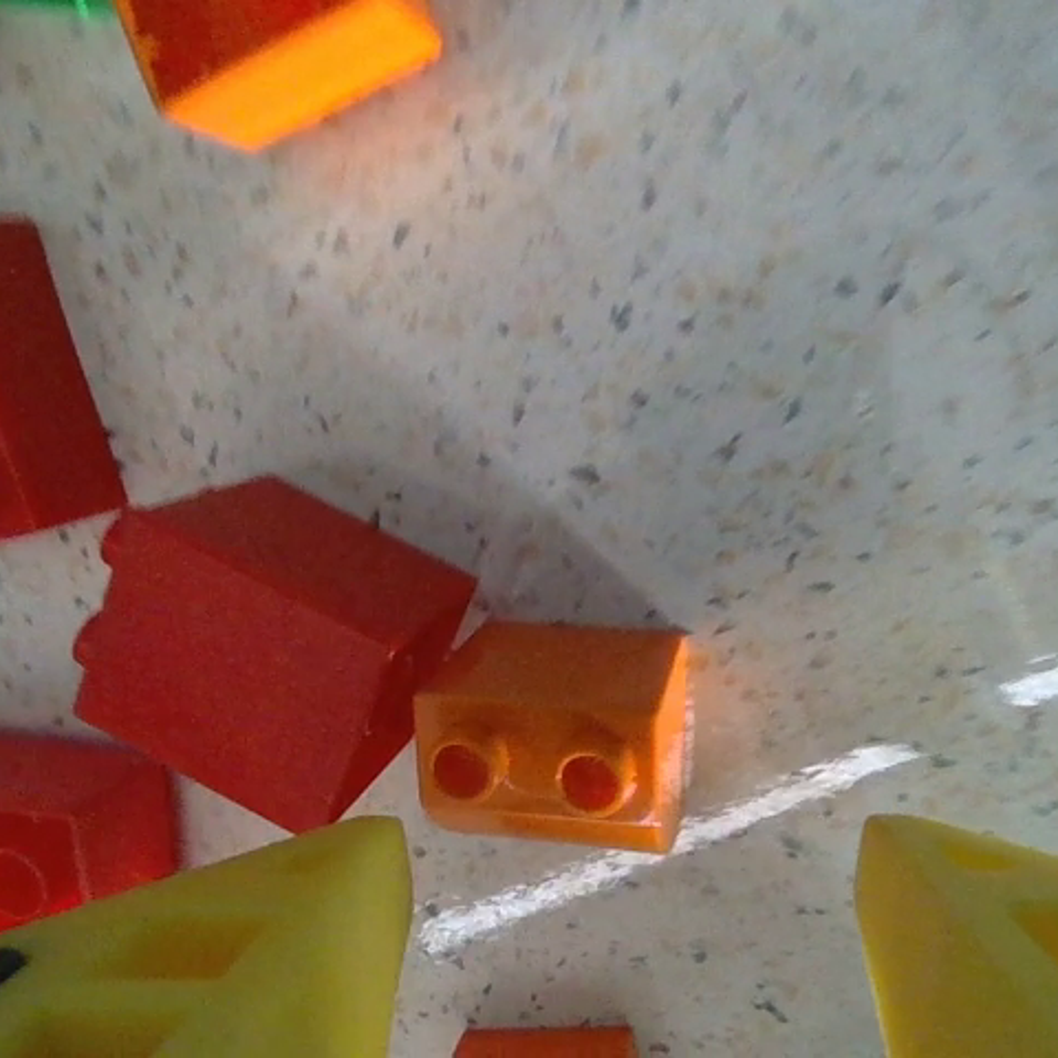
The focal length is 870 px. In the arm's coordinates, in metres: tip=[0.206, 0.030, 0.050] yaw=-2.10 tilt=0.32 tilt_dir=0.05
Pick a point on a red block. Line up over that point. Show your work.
Red block: pixel (263, 653)
Spot straight below the gripper: (648, 804)
Error right in the picture ≈ -0.049 m
Error up in the picture ≈ 0.018 m
Picture right, in the arm's axes = (cos(yaw), sin(yaw)) = (cos(-2.10), sin(-2.10)) = (-0.505, -0.863)
Picture up, in the arm's axes = (-sin(yaw), cos(yaw)) = (0.863, -0.505)
Move = error right × picture right + error up × picture up = -0.049 × (-0.505, -0.863) + 0.018 × (0.863, -0.505) = (0.040, 0.033) m
Goal = tip + move = (0.206, 0.030) + (0.040, 0.033) = (0.246, 0.063) m
Length of the move = √(0.040² + 0.033²) = 0.052 m
Lined up already (within 0.02 m)? 0.052 ≥ 0.02, so no
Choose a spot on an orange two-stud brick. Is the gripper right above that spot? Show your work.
Orange two-stud brick: pixel (558, 732)
Spot straight below the gripper: (648, 804)
Error right in the picture ≈ -0.011 m
Error up in the picture ≈ 0.009 m
Picture right, in the arm's axes = (cos(yaw), sin(yaw)) = (cos(-2.10), sin(-2.10)) = (-0.505, -0.863)
Picture up, in the arm's axes = (-sin(yaw), cos(yaw)) = (0.863, -0.505)
Move = error right × picture right + error up × picture up = -0.011 × (-0.505, -0.863) + 0.009 × (0.863, -0.505) = (0.013, 0.005) m
Goal = tip + move = (0.206, 0.030) + (0.013, 0.005) = (0.219, 0.035) m
Length of the move = √(0.013² + 0.005²) = 0.014 m
Lined up (within 0.02 m)? 0.014 < 0.02, so yes
